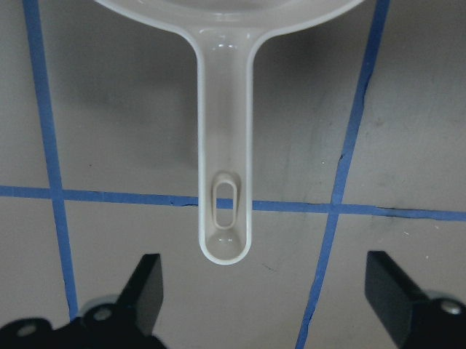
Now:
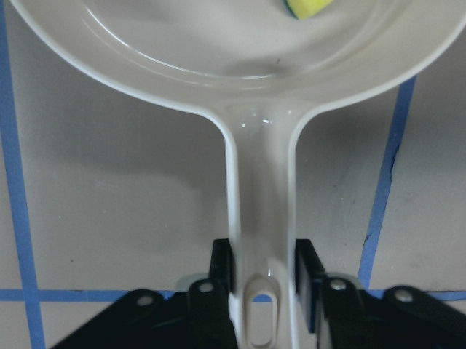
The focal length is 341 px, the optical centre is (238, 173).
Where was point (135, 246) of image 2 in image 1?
[142, 154]
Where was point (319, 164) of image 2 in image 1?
[300, 88]
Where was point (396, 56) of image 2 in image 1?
out of view
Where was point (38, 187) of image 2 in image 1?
[61, 99]
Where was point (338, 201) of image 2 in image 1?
[317, 122]
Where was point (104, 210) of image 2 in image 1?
[117, 122]
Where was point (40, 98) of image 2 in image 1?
[63, 19]
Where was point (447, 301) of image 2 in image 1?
[410, 218]
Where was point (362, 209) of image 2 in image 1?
[337, 130]
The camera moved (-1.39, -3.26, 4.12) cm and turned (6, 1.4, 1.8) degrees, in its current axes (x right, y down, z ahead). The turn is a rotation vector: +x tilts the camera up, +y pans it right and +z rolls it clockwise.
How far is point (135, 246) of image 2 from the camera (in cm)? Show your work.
In image 1: (142, 154)
Lens distortion: small
Corrected for the turn = (142, 154) rotated by (-6, -1.4, -1.8) degrees = (133, 193)
Parallax in y = 193 − 246 = -53 px
Pixels from centre = 193 − 173 = 20 px
Depth = (focal length × move down − pixels from centre × move ahead) ÷ parallax = (341 × (-3.26) − 20 × 4.12) ÷ (-53) = (-1111.66 − 82.4) ÷ (-53) = -1194.06 ÷ (-53) = 22.5 cm
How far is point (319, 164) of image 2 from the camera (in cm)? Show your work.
In image 1: (300, 88)
Lens distortion: small
Corrected for the turn = (300, 88) rotated by (-6, -1.4, -1.8) degrees = (288, 124)
Parallax in y = 124 − 164 = -40 px
Pixels from centre = 124 − 173 = -49 px
Depth = (focal length × move down − pixels from centre × move ahead) ÷ parallax = (341 × (-3.26) − (-49) × 4.12) ÷ (-40) = (-1111.66 − (-201.88)) ÷ (-40) = -909.78 ÷ (-40) = 22.7 cm
